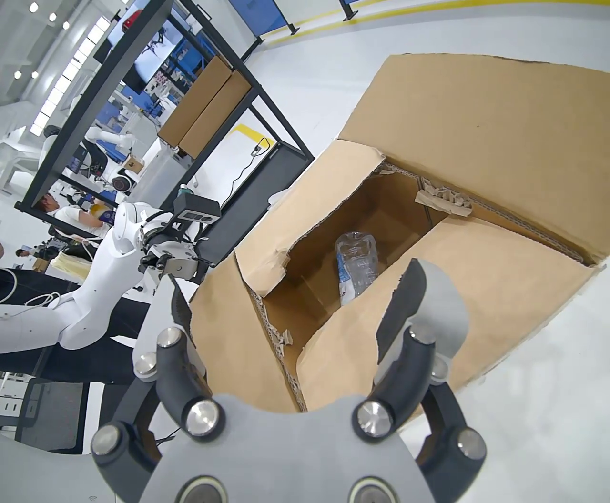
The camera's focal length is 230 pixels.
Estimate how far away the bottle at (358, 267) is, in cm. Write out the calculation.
Physical size ≈ 6.1 cm
Edge pixels: (338, 269), (377, 266)
Size in the image = √((377 - 338)² + (269 - 266)²) = 39 px
Distance from the camera = focal length × physical size / size in the image = 230 × 6.1 / 39 = 36.0 cm
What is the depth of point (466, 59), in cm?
20.9
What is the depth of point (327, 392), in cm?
20.0
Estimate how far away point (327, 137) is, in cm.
153.1
